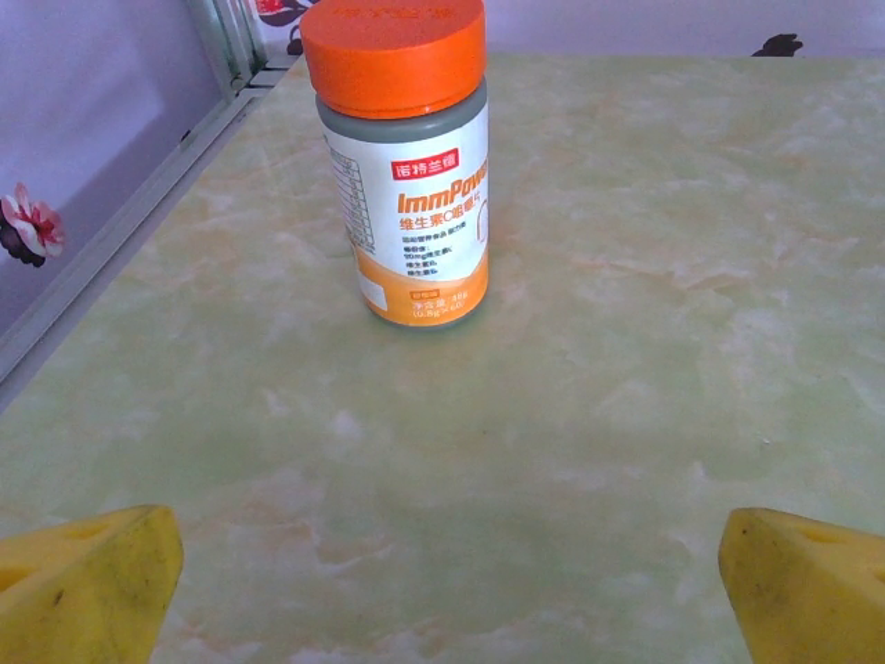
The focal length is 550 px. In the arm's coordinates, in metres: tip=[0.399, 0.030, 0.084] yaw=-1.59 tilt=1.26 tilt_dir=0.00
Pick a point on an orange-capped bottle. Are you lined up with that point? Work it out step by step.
Orange-capped bottle: at (404, 158)
Spot straight below the gripper: (461, 618)
Gap right in the image: about -0.014 m
Gap up in the image: about 0.100 m
Image right, in the arm's axes = (cos(yaw), sin(yaw)) = (cos(-1.59), sin(-1.59)) = (-0.019, -1.000)
Image up, in the arm's axes = (-sin(yaw), cos(yaw)) = (1.000, -0.019)
Move = gap right * image right + gap up * image up = -0.014 * (-0.019, -1.000) + 0.100 * (1.000, -0.019) = (0.100, 0.012) m
Goal = tip + move = (0.399, 0.030) + (0.100, 0.012) = (0.499, 0.042) m
Distance to move = sqrt(0.100^2 + 0.012^2) = 0.101 m
Lined up (within 0.02 m)? 0.101 >= 0.02, so no
